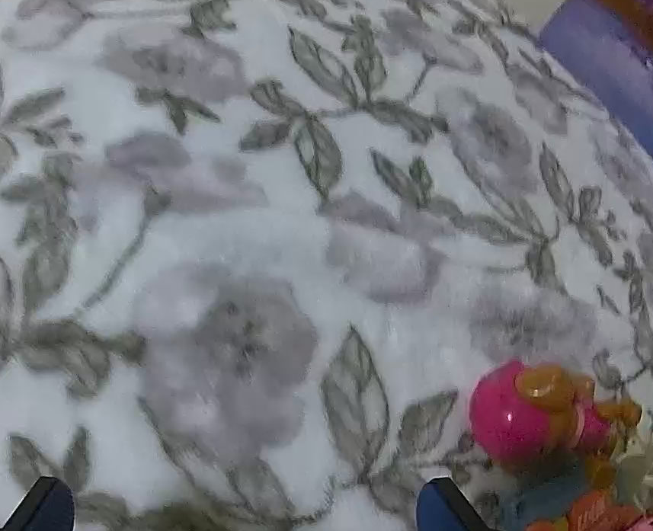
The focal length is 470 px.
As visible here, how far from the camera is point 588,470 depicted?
0.141m

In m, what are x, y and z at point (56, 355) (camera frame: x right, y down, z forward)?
(-0.088, 0.027, 0.133)

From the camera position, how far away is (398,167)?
210mm

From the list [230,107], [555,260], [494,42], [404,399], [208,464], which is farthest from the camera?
[494,42]

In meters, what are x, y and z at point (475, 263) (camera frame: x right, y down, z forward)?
(0.066, -0.003, 0.201)

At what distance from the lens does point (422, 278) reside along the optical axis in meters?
0.173

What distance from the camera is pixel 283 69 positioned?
217 millimetres

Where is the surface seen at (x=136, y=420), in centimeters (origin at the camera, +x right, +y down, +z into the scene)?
(-6.0, 4.8, 13.3)

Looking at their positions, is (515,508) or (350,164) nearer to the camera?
(515,508)

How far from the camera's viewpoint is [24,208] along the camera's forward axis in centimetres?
14.9

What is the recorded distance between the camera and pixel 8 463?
0.113 metres

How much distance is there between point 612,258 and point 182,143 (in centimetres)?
23.8

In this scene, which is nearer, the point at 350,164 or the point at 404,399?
the point at 404,399

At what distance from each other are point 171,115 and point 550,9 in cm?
32.0

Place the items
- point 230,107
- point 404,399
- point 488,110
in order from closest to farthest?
point 404,399 → point 230,107 → point 488,110

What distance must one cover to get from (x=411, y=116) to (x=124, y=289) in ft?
0.528

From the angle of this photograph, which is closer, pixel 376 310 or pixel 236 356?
pixel 236 356

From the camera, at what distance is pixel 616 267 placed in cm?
23.9

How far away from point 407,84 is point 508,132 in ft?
0.212

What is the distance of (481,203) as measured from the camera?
219mm

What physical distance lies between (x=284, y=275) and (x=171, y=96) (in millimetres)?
97

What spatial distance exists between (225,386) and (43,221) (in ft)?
0.301

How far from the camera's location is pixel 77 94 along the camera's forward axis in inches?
6.96
